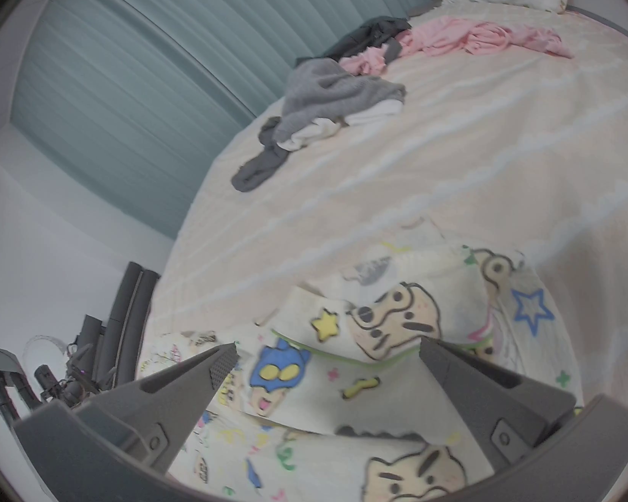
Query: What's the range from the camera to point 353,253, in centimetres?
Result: 16.4 centimetres
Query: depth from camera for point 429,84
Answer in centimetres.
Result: 20.7 centimetres
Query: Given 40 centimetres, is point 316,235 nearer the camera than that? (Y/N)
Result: Y
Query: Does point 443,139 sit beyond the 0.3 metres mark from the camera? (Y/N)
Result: N
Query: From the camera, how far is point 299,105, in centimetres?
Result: 29.5 centimetres
